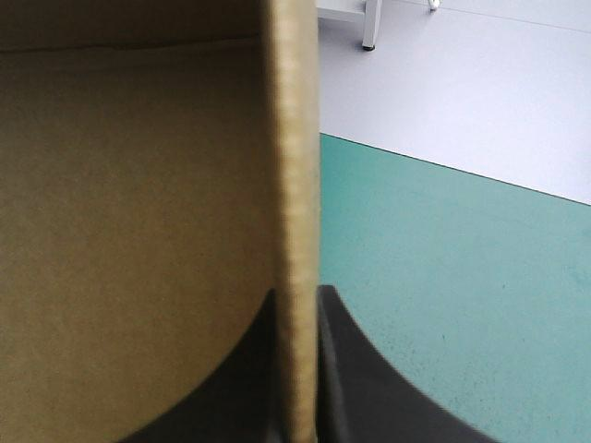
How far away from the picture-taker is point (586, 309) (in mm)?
470

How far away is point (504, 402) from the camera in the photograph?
420mm

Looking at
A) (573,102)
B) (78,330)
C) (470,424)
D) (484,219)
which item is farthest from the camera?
(573,102)

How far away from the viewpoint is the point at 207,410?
67mm

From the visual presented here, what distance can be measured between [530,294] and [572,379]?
0.286 ft

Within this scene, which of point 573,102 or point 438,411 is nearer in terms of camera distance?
point 438,411

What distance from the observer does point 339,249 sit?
1.711 feet

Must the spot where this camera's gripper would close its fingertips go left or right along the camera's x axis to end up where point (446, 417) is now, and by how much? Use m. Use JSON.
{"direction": "right", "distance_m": 0.020}

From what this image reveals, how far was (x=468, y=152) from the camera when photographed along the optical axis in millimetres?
621

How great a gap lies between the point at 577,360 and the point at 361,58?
1.771 feet

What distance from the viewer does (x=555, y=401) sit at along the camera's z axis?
420mm

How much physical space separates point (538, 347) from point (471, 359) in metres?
0.068

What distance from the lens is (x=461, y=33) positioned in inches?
31.92

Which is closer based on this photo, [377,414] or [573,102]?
[377,414]

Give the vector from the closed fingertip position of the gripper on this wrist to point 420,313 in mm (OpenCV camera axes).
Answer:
(129, 85, 351)

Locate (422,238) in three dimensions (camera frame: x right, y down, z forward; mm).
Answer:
(147, 45, 527)

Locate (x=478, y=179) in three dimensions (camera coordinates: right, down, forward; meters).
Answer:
(0.231, -0.026, 0.575)

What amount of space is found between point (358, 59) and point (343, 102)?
4.53 inches

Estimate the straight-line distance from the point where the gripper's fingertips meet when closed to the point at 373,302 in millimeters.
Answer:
377

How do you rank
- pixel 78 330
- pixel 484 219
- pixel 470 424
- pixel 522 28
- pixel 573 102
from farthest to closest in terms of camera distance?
pixel 522 28 → pixel 573 102 → pixel 484 219 → pixel 470 424 → pixel 78 330

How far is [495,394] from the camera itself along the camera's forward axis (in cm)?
42.5

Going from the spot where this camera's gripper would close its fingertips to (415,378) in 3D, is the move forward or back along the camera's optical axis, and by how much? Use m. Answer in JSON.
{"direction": "forward", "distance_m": 0.314}

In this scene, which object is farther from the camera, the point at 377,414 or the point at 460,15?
the point at 460,15

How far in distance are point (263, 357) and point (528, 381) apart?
1.430 feet

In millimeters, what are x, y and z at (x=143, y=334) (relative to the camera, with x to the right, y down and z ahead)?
(-61, 54, 185)

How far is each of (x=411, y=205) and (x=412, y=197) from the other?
0.011 m

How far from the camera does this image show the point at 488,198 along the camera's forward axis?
55.7cm
